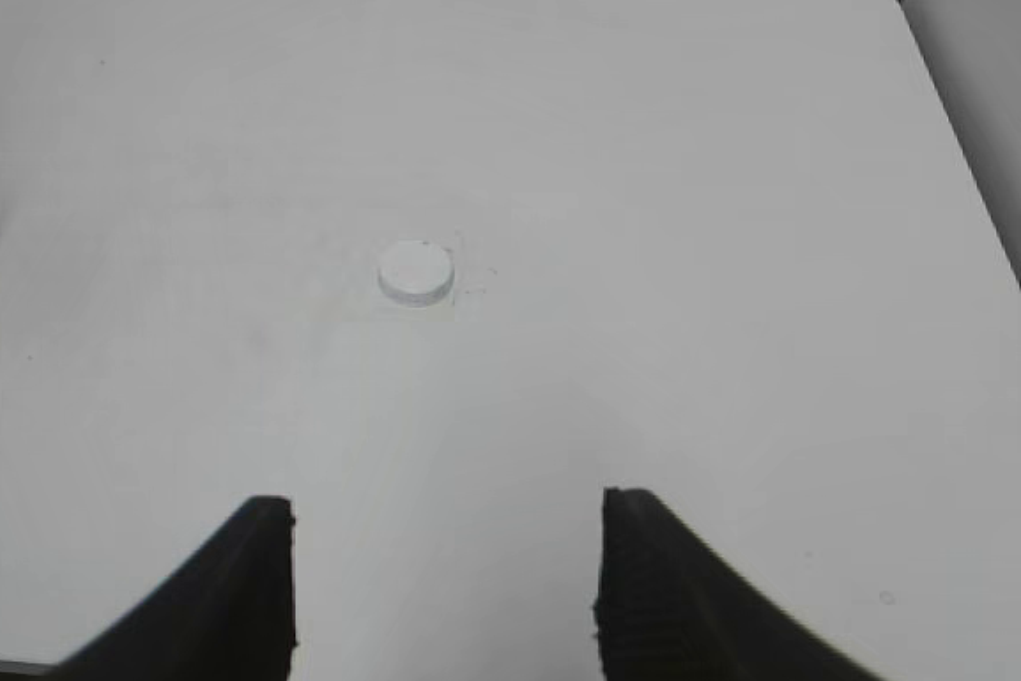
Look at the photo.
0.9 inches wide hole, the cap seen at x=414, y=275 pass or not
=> no
